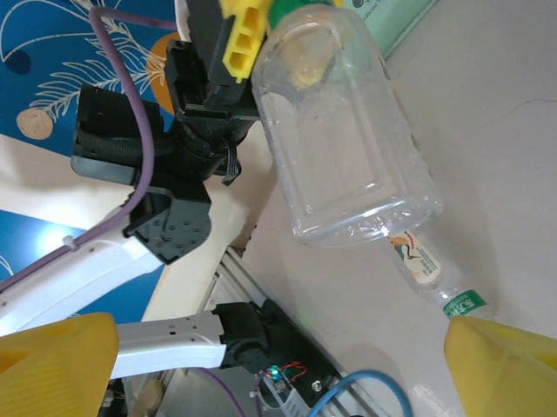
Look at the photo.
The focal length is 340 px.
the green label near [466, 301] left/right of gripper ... right
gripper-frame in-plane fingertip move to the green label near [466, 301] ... 7.4 inches right, 6.5 inches down
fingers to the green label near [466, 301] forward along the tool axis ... 7.7 inches
